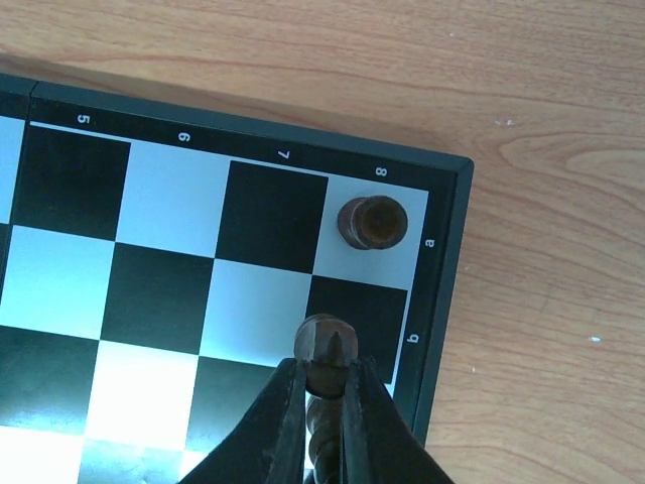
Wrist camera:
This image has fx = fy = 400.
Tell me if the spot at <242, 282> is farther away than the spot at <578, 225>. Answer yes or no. No
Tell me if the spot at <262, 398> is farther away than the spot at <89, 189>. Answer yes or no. No
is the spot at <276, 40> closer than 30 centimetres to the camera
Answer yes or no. Yes
